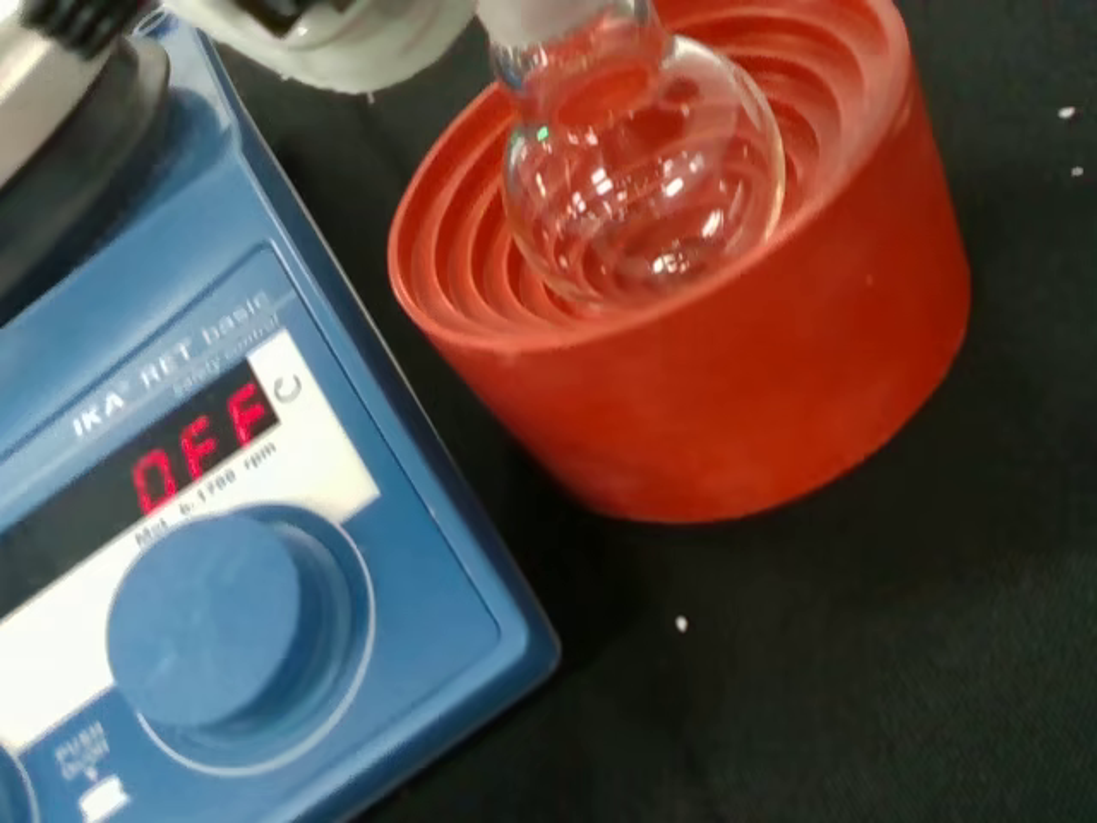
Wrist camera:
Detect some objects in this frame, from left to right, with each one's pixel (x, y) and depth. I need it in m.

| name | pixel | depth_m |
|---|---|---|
| blue hotplate stirrer | [245, 576] | 0.150 |
| red rubber flask stand | [751, 388] | 0.157 |

